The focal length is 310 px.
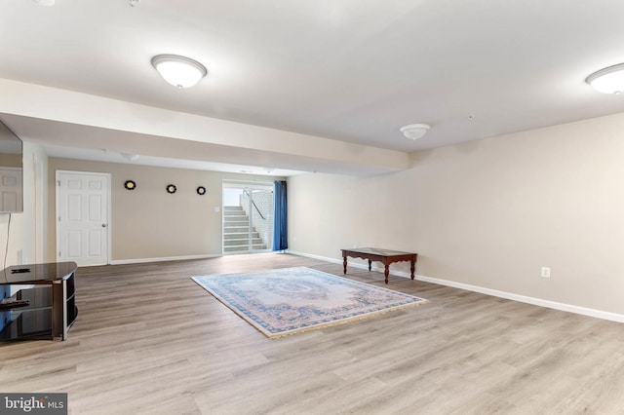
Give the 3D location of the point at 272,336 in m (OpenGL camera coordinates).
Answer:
(-0.36, -1.18, -2.86)

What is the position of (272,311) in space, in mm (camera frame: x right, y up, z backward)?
(-451, -1185, -3578)

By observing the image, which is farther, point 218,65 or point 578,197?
point 578,197

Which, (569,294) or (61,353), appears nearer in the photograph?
(61,353)

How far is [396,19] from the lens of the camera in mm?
1831

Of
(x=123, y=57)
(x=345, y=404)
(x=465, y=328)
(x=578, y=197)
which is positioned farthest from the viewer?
(x=578, y=197)

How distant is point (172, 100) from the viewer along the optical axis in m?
3.19

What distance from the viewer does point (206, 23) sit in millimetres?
1900

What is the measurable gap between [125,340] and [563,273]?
15.9 feet

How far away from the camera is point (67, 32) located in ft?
6.48

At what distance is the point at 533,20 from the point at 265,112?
97.5 inches

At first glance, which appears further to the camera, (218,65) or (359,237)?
(359,237)

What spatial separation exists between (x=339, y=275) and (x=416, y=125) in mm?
3079

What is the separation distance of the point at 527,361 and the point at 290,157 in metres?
3.55

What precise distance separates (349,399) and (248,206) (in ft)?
26.9

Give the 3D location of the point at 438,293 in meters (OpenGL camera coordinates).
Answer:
(1.81, -1.24, -4.49)

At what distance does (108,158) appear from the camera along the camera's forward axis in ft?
21.3

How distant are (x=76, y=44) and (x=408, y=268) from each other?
5331 millimetres

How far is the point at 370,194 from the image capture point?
21.4 ft

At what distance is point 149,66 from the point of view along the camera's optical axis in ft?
7.98

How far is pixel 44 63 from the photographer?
2.40 meters

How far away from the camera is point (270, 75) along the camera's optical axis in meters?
2.60

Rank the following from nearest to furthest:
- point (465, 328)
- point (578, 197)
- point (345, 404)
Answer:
point (345, 404)
point (465, 328)
point (578, 197)
